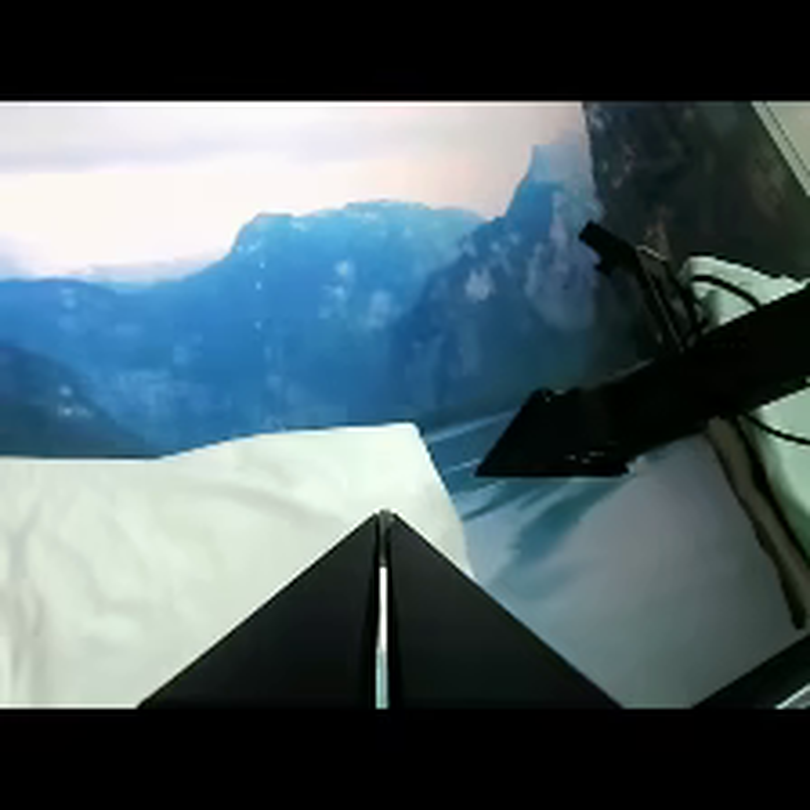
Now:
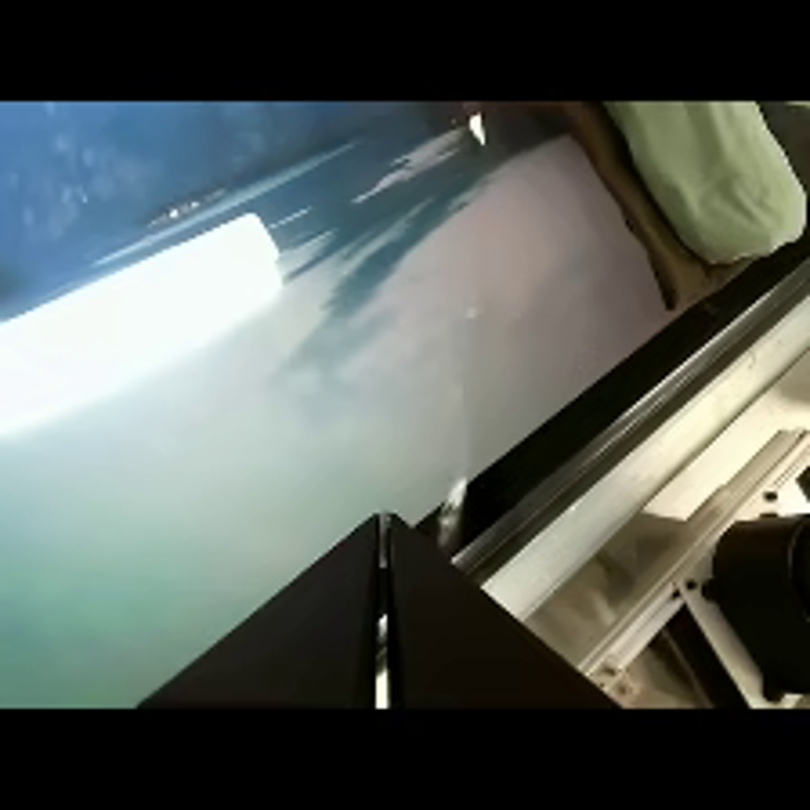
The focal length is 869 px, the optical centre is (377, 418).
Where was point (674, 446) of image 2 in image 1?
out of view
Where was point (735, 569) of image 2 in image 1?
out of view
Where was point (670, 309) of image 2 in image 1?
[799, 628]
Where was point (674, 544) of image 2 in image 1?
out of view
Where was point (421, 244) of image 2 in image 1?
[568, 528]
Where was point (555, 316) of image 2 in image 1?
[686, 616]
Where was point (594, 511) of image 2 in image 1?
out of view
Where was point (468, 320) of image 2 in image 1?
[605, 605]
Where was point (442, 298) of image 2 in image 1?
[583, 581]
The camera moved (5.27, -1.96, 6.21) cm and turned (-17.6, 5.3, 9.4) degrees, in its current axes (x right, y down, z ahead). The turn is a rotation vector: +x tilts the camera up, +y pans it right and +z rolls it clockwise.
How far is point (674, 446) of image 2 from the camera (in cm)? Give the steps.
In image 1: out of view, so can't triangulate
Estimated depth ≈ 72.8 cm
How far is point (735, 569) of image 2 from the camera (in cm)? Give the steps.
In image 1: out of view, so can't triangulate
Estimated depth ≈ 67.8 cm
